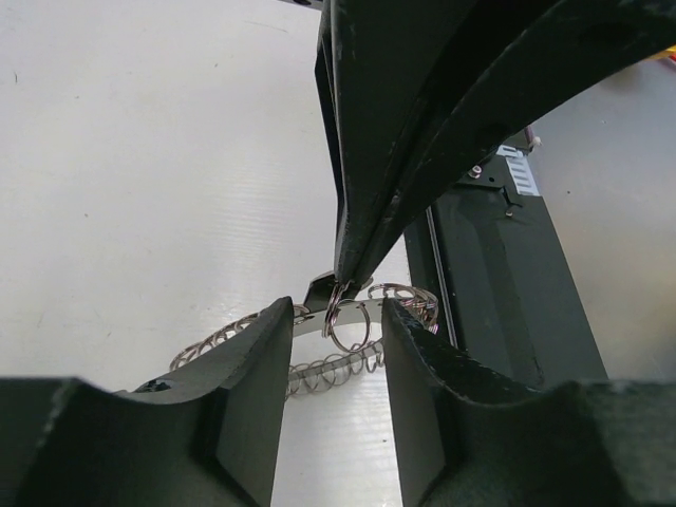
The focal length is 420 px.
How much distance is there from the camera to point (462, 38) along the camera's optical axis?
73mm

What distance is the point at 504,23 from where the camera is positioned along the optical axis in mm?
69

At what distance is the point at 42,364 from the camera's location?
25.4 cm

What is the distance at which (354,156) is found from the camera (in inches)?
4.09

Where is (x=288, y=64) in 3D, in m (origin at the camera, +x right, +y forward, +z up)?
(-0.057, 0.452, 0.214)

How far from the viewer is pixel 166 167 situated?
1.143 ft

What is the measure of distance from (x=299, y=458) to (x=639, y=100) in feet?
2.23

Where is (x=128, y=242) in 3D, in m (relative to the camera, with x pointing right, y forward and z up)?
(-0.159, 0.308, 0.013)

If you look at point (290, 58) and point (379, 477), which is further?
point (290, 58)

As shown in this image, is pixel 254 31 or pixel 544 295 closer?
pixel 544 295

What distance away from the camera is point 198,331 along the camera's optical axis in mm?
289

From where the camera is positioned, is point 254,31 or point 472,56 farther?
point 254,31

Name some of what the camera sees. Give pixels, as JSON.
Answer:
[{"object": "keyring", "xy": [367, 326]}]

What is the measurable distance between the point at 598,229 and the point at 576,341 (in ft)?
0.49

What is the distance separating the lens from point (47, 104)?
35.0cm

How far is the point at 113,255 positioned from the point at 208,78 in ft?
0.70

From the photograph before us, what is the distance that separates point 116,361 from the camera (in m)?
0.27

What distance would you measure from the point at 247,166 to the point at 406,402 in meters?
0.31
